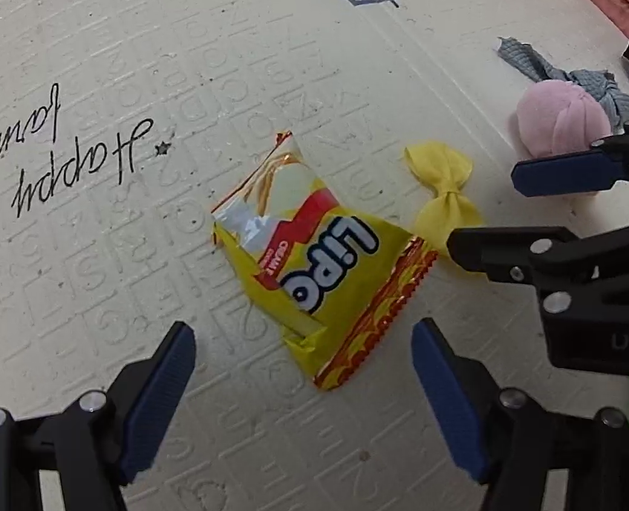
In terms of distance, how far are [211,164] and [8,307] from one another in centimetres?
11.4

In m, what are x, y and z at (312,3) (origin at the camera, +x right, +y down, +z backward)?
(0.000, -0.170, -0.210)

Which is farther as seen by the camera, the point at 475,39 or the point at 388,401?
the point at 475,39

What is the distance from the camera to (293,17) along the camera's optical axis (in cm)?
20.2

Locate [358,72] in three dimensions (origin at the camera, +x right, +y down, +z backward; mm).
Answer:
(26, -102, -189)

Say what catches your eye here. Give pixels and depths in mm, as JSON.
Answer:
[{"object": "cream play mat", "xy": [120, 39], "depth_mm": 178}, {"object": "yellow Lipo snack wrapper", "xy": [320, 263], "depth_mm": 122}]

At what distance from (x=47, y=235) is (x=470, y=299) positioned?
18.5 cm

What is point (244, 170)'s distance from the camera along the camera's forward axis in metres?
0.157

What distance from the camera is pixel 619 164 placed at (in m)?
0.116

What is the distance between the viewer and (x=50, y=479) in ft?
0.317

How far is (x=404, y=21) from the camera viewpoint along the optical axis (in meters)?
0.218

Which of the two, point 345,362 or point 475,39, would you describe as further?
point 475,39

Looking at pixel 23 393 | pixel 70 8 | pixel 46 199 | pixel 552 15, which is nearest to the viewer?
pixel 23 393

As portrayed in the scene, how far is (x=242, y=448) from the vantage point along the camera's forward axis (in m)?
0.115

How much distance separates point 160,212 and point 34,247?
0.064 metres

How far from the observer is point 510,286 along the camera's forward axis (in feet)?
0.488

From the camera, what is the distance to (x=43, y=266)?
0.129m
